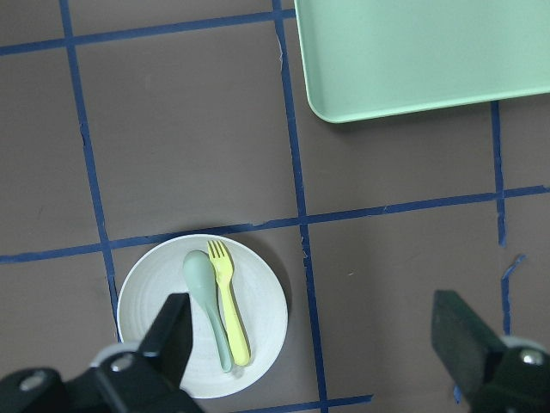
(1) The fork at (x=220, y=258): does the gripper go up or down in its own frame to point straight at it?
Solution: down
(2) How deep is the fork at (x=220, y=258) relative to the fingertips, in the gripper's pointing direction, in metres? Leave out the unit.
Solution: 0.308
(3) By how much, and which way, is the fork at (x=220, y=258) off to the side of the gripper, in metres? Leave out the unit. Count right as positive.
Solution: -0.092
